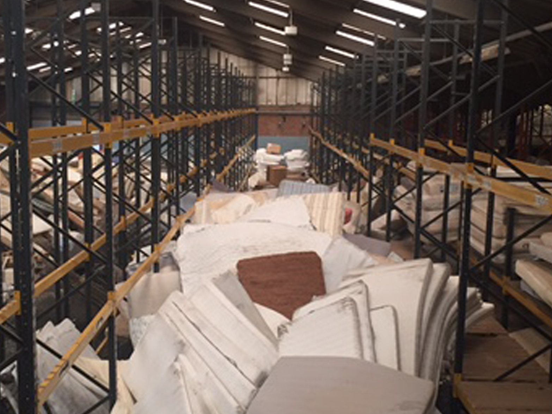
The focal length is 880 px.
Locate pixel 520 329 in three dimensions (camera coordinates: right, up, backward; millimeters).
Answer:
(2694, -1355, -9827)

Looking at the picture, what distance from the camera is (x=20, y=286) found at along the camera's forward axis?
526cm

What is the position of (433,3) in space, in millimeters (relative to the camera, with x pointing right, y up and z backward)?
(2027, 2614, -11645)

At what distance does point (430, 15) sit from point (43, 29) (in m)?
19.1

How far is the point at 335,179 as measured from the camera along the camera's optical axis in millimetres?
28276

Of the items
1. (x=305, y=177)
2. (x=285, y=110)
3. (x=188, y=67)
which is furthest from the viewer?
(x=285, y=110)

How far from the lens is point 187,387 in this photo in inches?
278

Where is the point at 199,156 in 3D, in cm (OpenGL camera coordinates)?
(-182, 120, -2112)

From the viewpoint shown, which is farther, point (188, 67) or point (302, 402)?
point (188, 67)

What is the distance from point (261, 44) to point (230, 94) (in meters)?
2.41

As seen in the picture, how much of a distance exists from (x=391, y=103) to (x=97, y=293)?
4.95m

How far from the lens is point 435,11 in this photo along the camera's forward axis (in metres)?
13.5

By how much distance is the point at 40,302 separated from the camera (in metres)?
11.7

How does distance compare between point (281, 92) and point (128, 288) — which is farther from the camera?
point (281, 92)

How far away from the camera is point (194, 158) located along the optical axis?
65.8 ft

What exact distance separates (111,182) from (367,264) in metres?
3.19

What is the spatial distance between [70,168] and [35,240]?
8861 mm

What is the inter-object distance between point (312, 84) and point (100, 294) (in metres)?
30.0

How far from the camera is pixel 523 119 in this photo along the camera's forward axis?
17.1 metres

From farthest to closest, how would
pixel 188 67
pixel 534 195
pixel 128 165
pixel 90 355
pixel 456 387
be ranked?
pixel 188 67 → pixel 128 165 → pixel 90 355 → pixel 456 387 → pixel 534 195

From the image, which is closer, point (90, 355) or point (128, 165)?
point (90, 355)

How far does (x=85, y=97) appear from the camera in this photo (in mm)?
9436

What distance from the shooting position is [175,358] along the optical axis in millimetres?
7749
